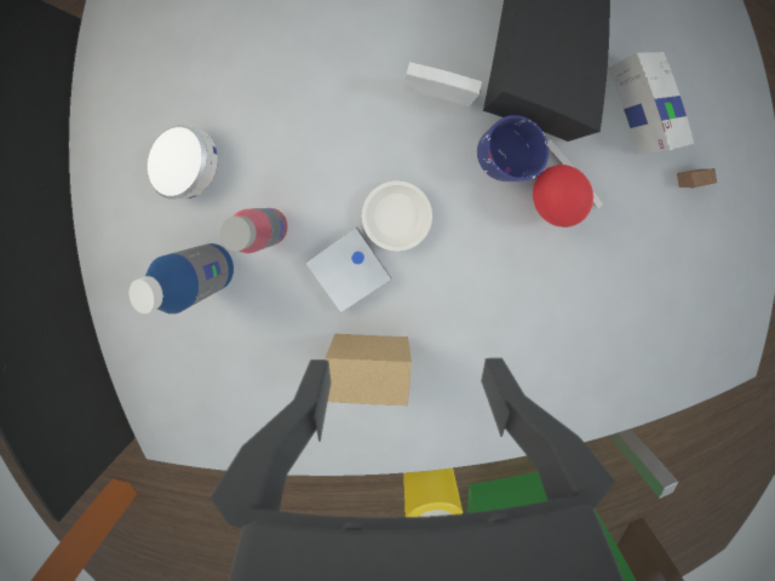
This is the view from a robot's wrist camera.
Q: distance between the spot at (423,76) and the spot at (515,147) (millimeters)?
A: 125
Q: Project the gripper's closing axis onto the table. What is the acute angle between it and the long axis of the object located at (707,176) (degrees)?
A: 16
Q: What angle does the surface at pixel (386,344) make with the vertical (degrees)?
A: 0
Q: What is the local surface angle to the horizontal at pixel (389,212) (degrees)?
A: 0
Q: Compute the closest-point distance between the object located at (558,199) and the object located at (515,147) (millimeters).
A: 5
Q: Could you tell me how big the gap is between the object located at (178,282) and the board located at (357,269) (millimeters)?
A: 91
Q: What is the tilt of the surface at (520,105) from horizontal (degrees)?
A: 90
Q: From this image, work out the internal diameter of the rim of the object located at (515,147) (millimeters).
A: 60
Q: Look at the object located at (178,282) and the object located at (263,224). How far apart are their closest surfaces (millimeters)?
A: 39
